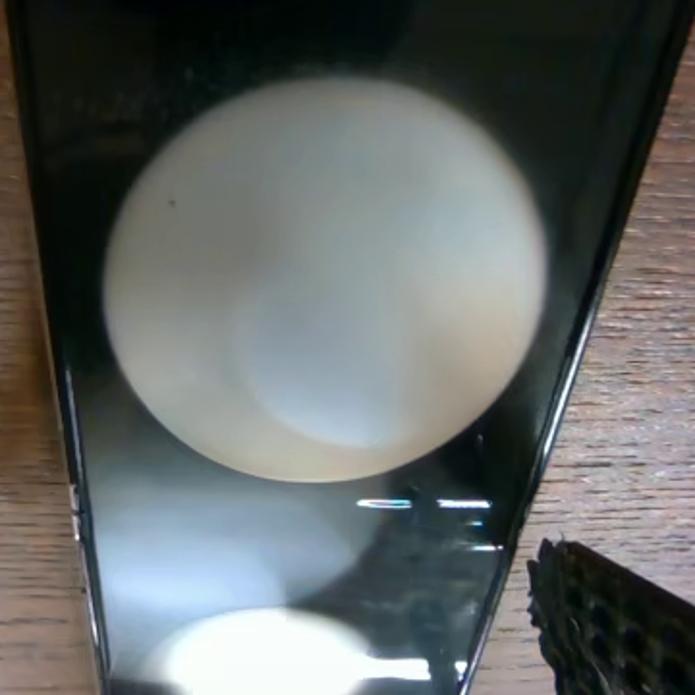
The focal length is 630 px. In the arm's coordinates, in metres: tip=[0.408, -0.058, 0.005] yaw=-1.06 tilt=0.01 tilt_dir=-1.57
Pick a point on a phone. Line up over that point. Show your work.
Phone: at (334, 578)
Where the gripper would land: (249, 537)
Offset right in the picture ≈ 0.015 m
Offset up in the picture ≈ -0.010 m
Picture right, in the arm's axes = (cos(yaw), sin(yaw)) = (cos(-1.06), sin(-1.06)) = (0.489, -0.872)
Picture up, in the arm's axes = (-sin(yaw), cos(yaw)) = (0.872, 0.489)
Move = offset right * picture right + offset up * picture up = 0.015 * (0.489, -0.872) + (-0.010) * (0.872, 0.489) = (-0.001, -0.018) m
Target = tip + move = (0.408, -0.058) + (-0.001, -0.018) = (0.407, -0.076) m
Length of the move = sqrt((-0.001)^2 + (-0.018)^2) = 0.018 m
Lined up before the move (within 0.02 m)? 0.018 < 0.02, so yes
